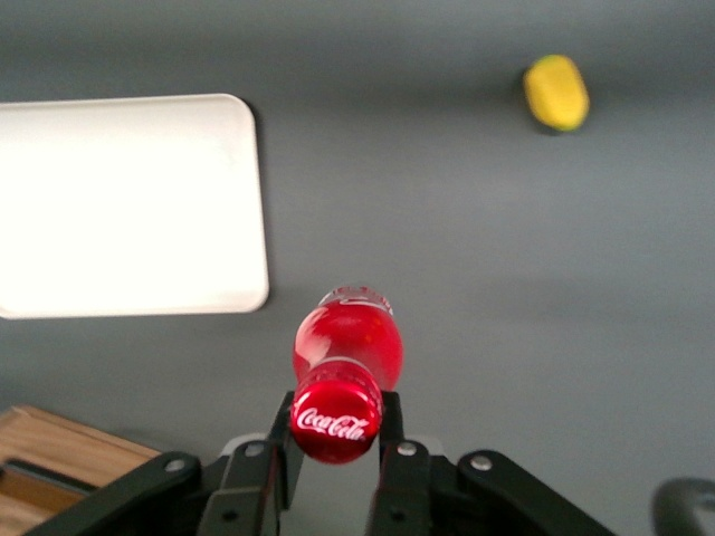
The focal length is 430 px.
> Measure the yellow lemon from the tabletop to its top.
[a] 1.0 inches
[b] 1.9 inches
b
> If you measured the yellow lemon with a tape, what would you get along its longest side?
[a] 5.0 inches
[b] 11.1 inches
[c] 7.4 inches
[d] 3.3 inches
d
